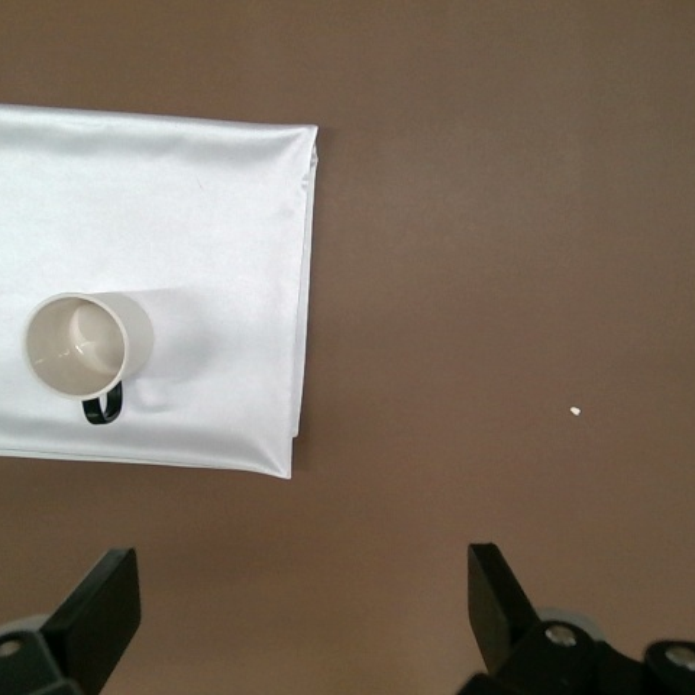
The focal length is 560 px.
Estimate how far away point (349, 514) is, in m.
0.601
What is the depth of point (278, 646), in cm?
62.3
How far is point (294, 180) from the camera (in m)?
0.544
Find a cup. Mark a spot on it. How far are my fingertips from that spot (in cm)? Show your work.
Where the fingertips would meet: pixel (305, 553), depth ≈ 16.4 cm
Cup: pixel (86, 340), depth ≈ 56.8 cm
Forward = object depth - fingertip depth = 56.8 - 16.4 = 40.4 cm
Right of the fingertips ≈ -25.0 cm
Down from the fingertips ≈ -6.9 cm
Distance = √(forward² + right² + down²) = √(40.4² + (-25.0)² + (-6.9)²) = 48.0 cm
